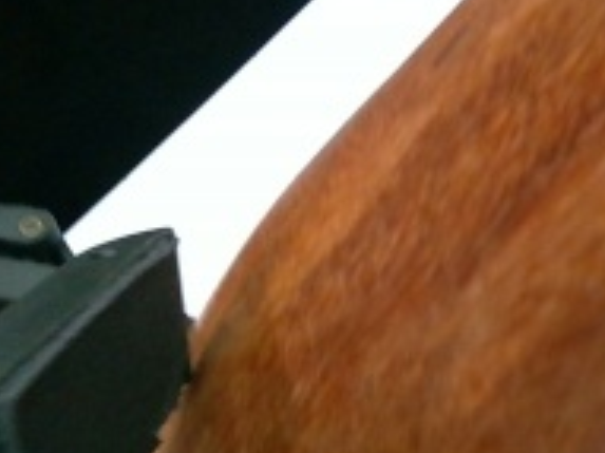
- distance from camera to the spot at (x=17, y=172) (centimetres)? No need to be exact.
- 122 centimetres from the camera.
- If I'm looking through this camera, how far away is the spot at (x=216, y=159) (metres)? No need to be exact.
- 0.45 metres, roughly.
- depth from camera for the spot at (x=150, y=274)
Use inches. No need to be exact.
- Somewhere near 3 inches.
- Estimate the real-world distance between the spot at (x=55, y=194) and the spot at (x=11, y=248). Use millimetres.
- I get 1136 millimetres.
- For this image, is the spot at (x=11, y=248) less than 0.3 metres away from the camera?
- yep
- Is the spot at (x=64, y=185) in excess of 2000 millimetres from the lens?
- nope
